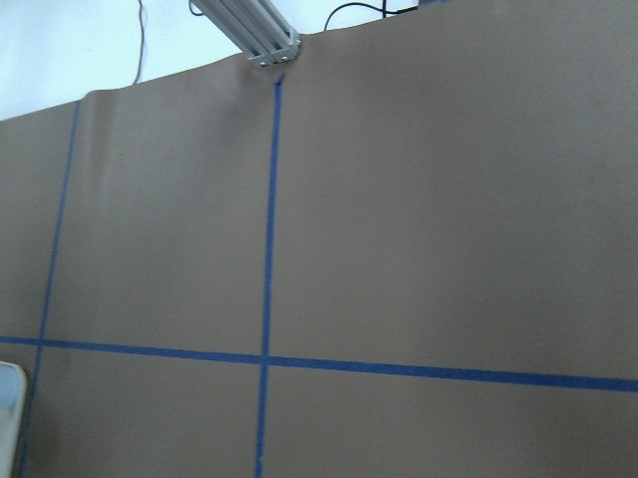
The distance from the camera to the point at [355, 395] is 463 millimetres.
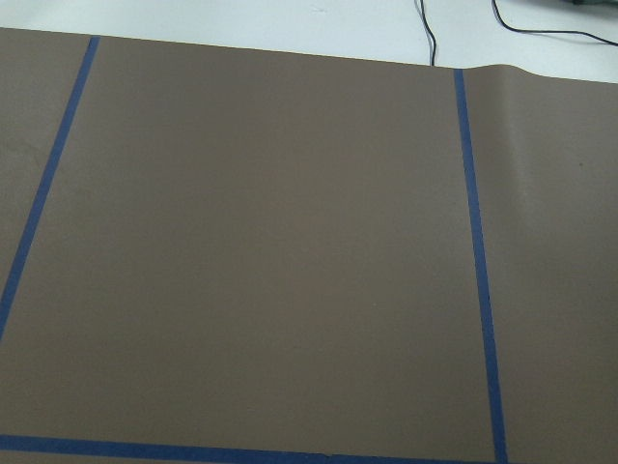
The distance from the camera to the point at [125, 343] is 357 millimetres.
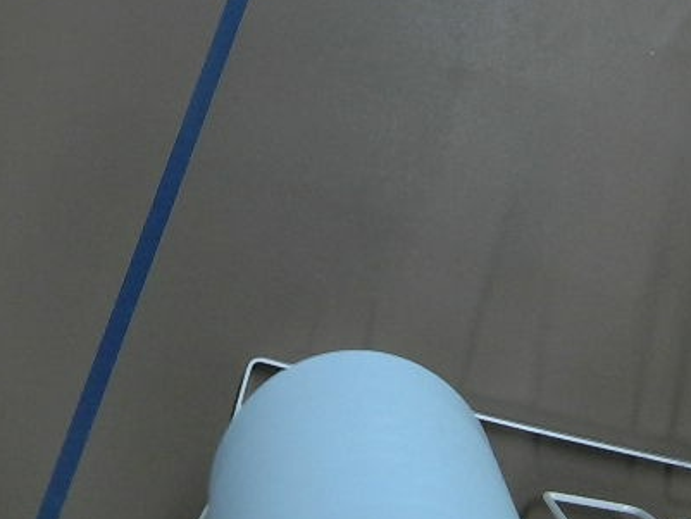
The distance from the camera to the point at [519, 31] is 391 millimetres.
